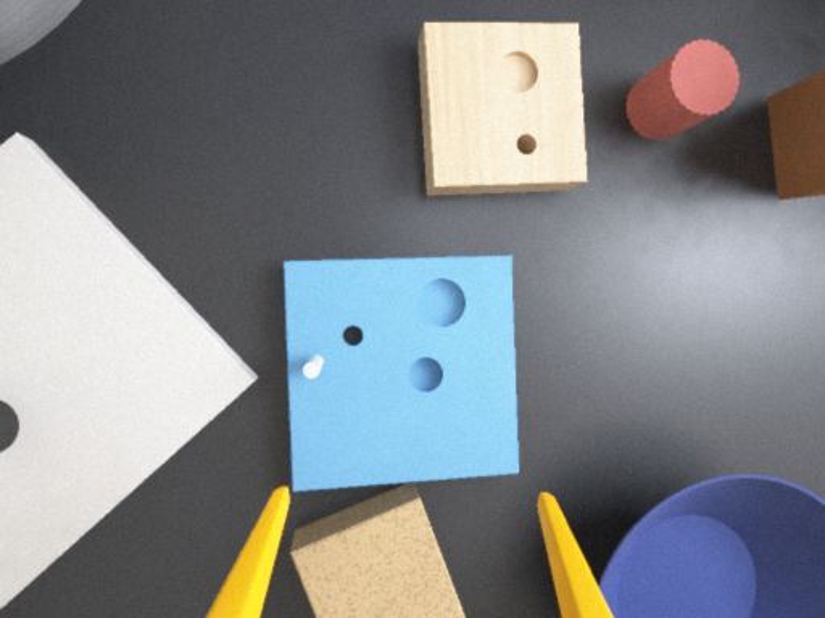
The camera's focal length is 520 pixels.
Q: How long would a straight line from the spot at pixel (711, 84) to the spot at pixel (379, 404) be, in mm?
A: 172 millimetres.
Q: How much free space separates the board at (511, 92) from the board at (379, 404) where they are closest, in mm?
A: 26 millimetres.
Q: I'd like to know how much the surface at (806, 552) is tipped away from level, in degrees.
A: 48 degrees.
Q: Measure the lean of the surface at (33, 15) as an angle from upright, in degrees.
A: 20 degrees.
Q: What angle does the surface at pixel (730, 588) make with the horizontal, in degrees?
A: 0 degrees.
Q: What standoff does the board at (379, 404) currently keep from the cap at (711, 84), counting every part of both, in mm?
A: 79 millimetres.
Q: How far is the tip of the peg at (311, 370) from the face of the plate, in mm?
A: 26 millimetres.
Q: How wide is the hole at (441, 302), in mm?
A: 19 millimetres.
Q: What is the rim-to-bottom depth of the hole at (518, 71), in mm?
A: 4 millimetres.
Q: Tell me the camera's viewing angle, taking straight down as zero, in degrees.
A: 7 degrees.
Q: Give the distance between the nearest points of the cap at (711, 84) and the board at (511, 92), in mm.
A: 27 millimetres.
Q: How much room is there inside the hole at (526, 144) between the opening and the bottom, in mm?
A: 13 millimetres.
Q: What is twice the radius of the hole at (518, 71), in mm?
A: 16 millimetres.
